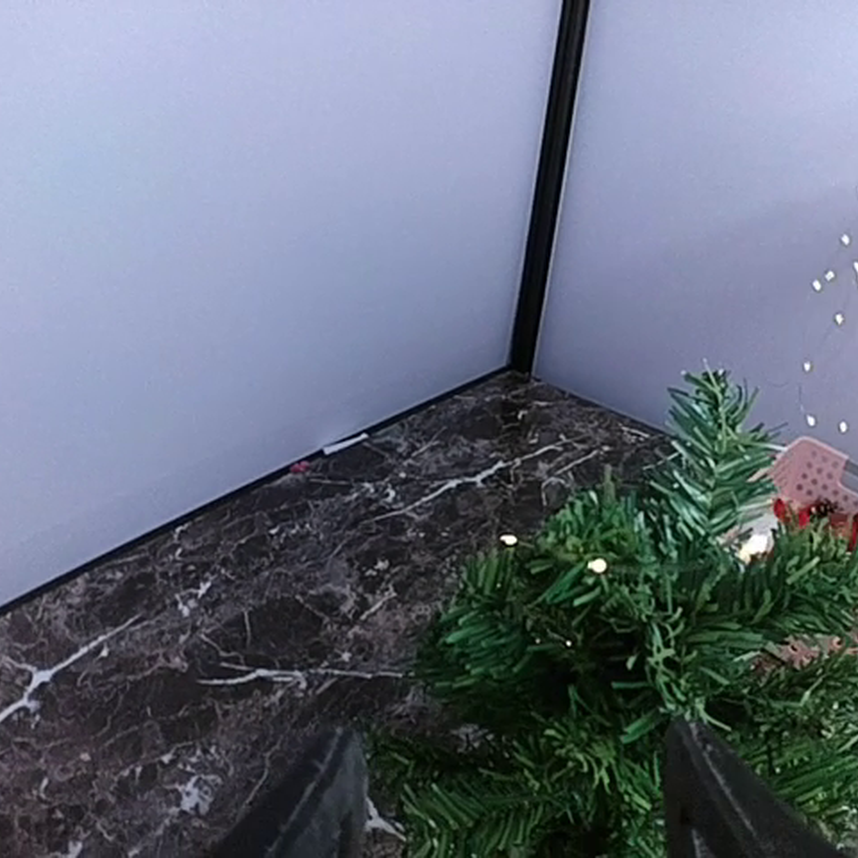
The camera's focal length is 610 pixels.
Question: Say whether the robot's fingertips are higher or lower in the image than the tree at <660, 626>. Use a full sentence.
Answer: The robot's fingertips are lower in the image.

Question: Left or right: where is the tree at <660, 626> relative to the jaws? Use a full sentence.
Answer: The tree at <660, 626> lies to the gripper's right.

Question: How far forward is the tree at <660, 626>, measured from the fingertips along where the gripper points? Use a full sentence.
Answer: Moving straight along its axis, the tool tip reaches the level of the tree at <660, 626> after 7.0 cm.

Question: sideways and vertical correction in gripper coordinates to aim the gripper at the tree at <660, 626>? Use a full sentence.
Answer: Aligning the claw with the tree at <660, 626> in the gripper's own frame takes 4.4 cm right and 3.5 cm down.

